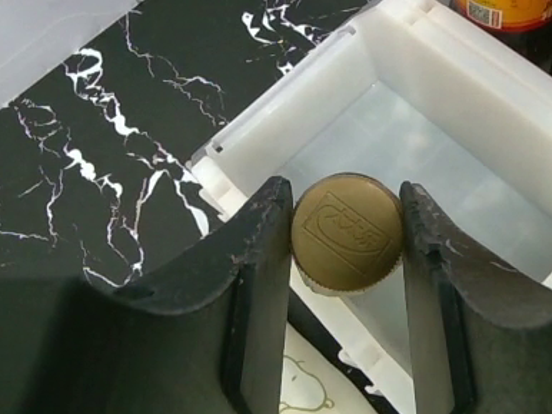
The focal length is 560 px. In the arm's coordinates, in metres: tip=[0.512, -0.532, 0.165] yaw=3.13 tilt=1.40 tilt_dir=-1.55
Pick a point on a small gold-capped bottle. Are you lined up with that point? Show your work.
Small gold-capped bottle: at (346, 238)
Going straight down, the gripper lands at: (352, 198)
Offset right in the picture ≈ 0.000 m
Offset up in the picture ≈ -0.015 m
Picture right, in the arm's axes = (cos(yaw), sin(yaw)) = (cos(3.13), sin(3.13)) = (-1.000, 0.012)
Picture up, in the arm's axes = (-sin(yaw), cos(yaw)) = (-0.012, -1.000)
Move = offset right * picture right + offset up * picture up = 0.000 * (-1.000, 0.012) + (-0.015) * (-0.012, -1.000) = (0.000, 0.015) m
Target = tip + move = (0.512, -0.532) + (0.000, 0.015) = (0.512, -0.517) m
Length of the move = sqrt(0.000^2 + 0.015^2) = 0.015 m
Lined up (within 0.02 m)? 0.015 < 0.02, so yes
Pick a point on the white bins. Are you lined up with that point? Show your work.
White bins: at (479, 85)
Going straight down, the gripper lands at: (352, 198)
Offset right in the picture ≈ 0.042 m
Offset up in the picture ≈ 0.074 m
Picture right, in the arm's axes = (cos(yaw), sin(yaw)) = (cos(3.13), sin(3.13)) = (-1.000, 0.012)
Picture up, in the arm's axes = (-sin(yaw), cos(yaw)) = (-0.012, -1.000)
Move = offset right * picture right + offset up * picture up = 0.042 * (-1.000, 0.012) + 0.074 * (-0.012, -1.000) = (-0.043, -0.073) m
Target = tip + move = (0.512, -0.532) + (-0.043, -0.073) = (0.469, -0.605) m
Length of the move = sqrt((-0.043)^2 + (-0.073)^2) = 0.085 m
Lined up (within 0.02 m)? 0.085 >= 0.02, so no
